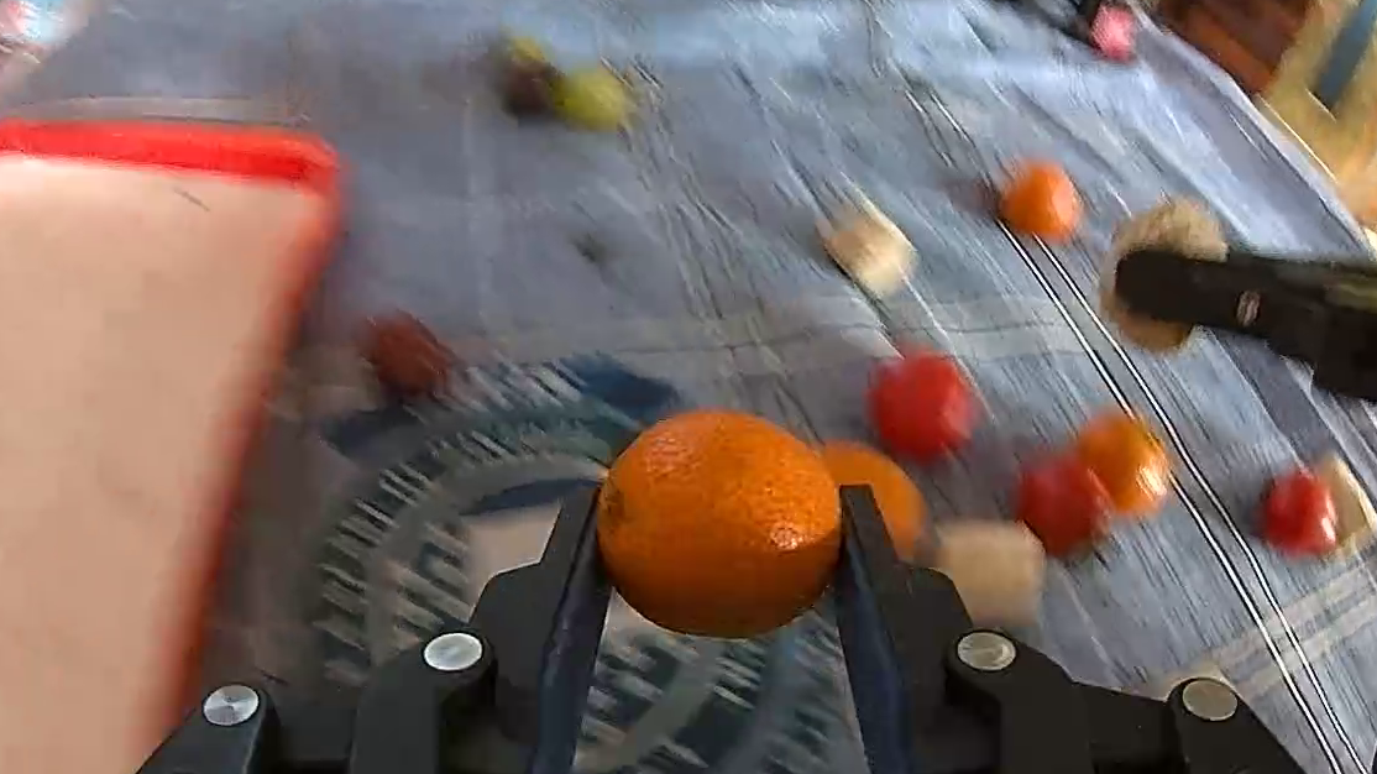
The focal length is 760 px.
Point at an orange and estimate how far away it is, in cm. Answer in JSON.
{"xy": [717, 512], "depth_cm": 9.7}
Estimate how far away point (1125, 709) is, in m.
0.067
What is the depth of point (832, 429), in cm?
23.2
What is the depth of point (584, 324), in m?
0.245
